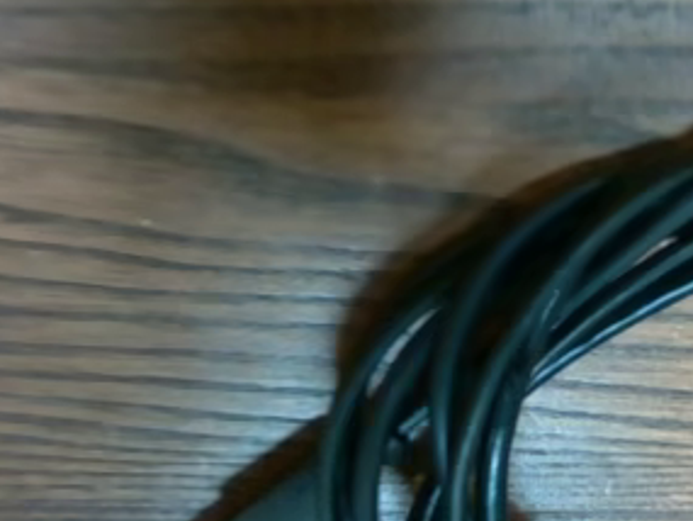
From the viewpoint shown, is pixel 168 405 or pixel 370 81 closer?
pixel 370 81

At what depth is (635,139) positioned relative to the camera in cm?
11.5

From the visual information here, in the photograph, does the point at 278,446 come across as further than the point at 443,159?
Yes

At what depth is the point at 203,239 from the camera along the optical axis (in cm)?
12.6

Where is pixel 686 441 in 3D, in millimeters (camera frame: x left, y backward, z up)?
(-61, -133, -33)

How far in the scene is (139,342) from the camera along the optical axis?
134 millimetres

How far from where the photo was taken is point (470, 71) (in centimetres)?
11.4

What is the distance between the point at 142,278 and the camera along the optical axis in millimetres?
130

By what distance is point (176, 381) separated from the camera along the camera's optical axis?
0.446 feet

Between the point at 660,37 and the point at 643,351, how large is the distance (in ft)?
0.167

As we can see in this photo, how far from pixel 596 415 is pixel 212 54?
8.4cm

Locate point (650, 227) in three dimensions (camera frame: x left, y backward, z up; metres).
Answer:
(-0.043, -0.108, 0.005)

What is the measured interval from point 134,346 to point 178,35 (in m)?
0.049

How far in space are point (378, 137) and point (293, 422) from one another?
5.1 centimetres

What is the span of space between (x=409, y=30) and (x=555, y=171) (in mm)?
29

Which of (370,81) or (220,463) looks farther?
(220,463)

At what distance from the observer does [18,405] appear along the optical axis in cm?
14.0

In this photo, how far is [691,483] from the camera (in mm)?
136

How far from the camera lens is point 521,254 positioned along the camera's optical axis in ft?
0.383

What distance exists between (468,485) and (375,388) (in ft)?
0.072

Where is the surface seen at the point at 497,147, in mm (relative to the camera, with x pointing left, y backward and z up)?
(-23, -117, 17)
